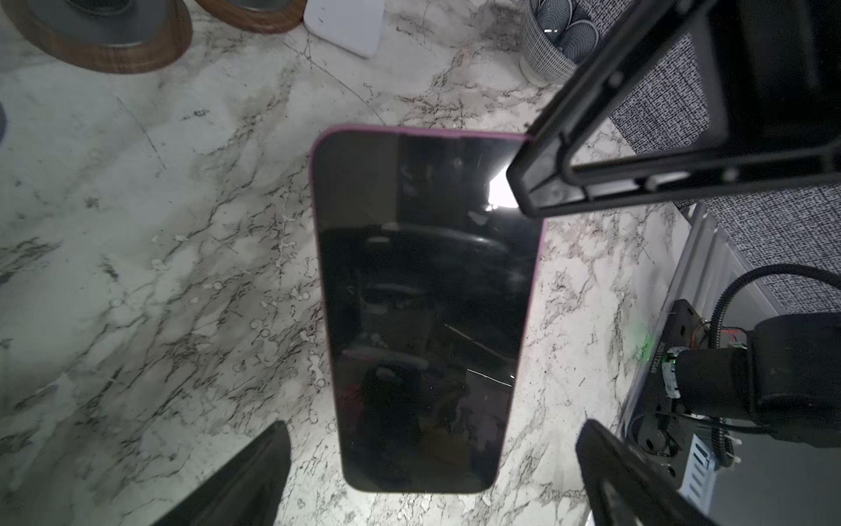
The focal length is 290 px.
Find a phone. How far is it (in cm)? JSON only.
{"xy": [430, 243], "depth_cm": 9.1}
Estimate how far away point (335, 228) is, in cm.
8.8
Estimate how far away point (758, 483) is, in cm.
34.8
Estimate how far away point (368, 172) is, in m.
0.083
